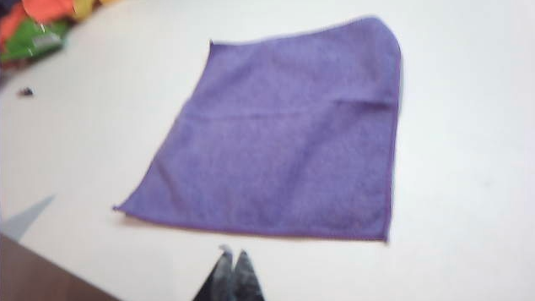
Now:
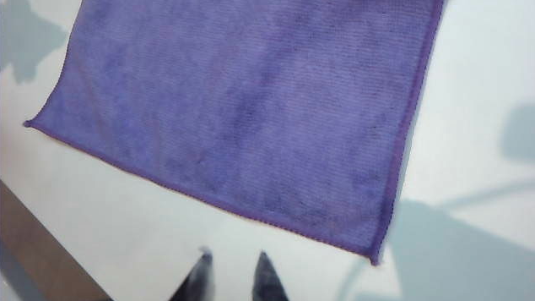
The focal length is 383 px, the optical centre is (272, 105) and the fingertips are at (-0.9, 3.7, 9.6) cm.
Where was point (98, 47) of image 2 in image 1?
[181, 156]
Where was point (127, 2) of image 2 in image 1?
[205, 131]
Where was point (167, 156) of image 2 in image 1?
[235, 211]
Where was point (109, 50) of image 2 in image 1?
[189, 157]
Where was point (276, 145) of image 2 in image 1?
[314, 191]
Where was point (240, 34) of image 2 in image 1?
[286, 139]
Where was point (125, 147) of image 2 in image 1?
[199, 212]
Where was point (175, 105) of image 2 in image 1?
[240, 182]
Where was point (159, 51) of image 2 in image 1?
[228, 154]
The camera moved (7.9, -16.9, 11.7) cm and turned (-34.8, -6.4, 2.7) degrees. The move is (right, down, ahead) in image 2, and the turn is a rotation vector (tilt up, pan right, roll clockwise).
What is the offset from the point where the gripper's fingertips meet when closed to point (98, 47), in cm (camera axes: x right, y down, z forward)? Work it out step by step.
Match in image 1: (181, 156)
Lens distortion: small
Corrected for the turn = (181, 156) rotated by (34.8, 6.4, -2.7) degrees = (216, -87)
Shift in y = -87 - 47 = -134 px
Pixels from centre = -87 - 105 = -192 px
Depth = (focal length * move down - pixels from centre * move ahead) / shift = (383 * (-16.9) - (-192) * 11.7) / (-134) = (-6472.7 - (-2246.4)) / (-134) = -4226.3 / (-134) = 31.5 cm
Right of the camera = (x - centre x) * depth / focal length = (98 - 272) * 31.5 / 383 = -14.3 cm
Down from the camera = (y - centre y) * depth / focal length = (47 - 105) * 31.5 / 383 = -4.8 cm
Offset = (right, down, depth) - fingertips = (-14.3, -4.8, 31.5) - (-0.9, 3.7, 9.6) = (-13.4, -8.5, 21.9) cm
Between the fingers? no
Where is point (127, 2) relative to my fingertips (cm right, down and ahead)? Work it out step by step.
Match in image 1: (205, 131)
Lens distortion: small
Corrected for the turn = (205, 131) rotated by (34.8, 6.4, -2.7) degrees = (238, -120)
Shift in y = -120 - 2 = -122 px
Pixels from centre = -120 - 105 = -225 px
Depth = (focal length * move down - pixels from centre * move ahead) / shift = (383 * (-16.9) - (-225) * 11.7) / (-122) = (-6472.7 - (-2632.5)) / (-122) = -3840.2 / (-122) = 31.5 cm
Right of the camera = (x - centre x) * depth / focal length = (127 - 272) * 31.5 / 383 = -11.9 cm
Down from the camera = (y - centre y) * depth / focal length = (2 - 105) * 31.5 / 383 = -8.5 cm
Offset = (right, down, depth) - fingertips = (-11.9, -8.5, 31.5) - (-0.9, 3.7, 9.6) = (-11.0, -12.2, 21.9) cm
Between the fingers? no
